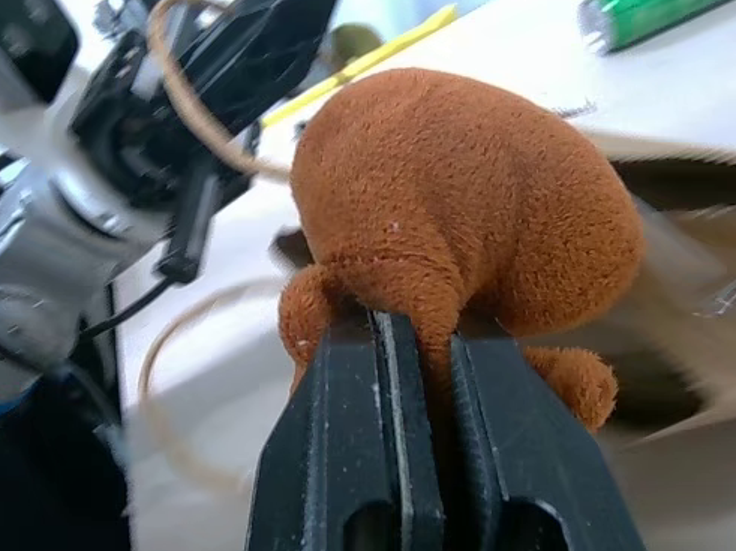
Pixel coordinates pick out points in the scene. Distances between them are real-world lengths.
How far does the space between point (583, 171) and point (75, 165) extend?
0.598 ft

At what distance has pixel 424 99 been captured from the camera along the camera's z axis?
0.103 meters

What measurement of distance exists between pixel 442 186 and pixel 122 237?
182 mm

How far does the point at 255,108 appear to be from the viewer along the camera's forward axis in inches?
7.64

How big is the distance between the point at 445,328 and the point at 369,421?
24 millimetres

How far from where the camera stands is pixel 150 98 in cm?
19.7

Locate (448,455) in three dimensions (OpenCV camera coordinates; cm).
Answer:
(0.9, 2.1, 7.0)

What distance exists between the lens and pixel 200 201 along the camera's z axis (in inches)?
8.24

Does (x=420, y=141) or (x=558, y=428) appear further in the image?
(x=420, y=141)

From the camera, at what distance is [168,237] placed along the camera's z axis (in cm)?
21.0

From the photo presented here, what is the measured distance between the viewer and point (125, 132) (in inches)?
8.10

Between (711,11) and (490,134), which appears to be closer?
(490,134)

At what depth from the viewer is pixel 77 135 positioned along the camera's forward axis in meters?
0.207

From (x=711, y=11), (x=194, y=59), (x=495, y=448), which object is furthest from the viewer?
(x=711, y=11)

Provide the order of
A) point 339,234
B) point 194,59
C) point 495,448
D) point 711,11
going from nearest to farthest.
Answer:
point 495,448 < point 339,234 < point 194,59 < point 711,11

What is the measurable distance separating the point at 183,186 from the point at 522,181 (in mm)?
153

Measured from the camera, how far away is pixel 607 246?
0.321ft

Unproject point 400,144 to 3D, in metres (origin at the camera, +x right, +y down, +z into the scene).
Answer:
(0.005, -0.022, 0.097)

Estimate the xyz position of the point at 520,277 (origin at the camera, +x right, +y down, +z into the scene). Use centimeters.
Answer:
(2.5, 0.0, 9.7)

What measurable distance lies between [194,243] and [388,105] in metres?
0.117

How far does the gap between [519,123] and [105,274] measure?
20.8 centimetres

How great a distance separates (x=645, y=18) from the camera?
1.596 feet

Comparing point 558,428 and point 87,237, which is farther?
point 87,237
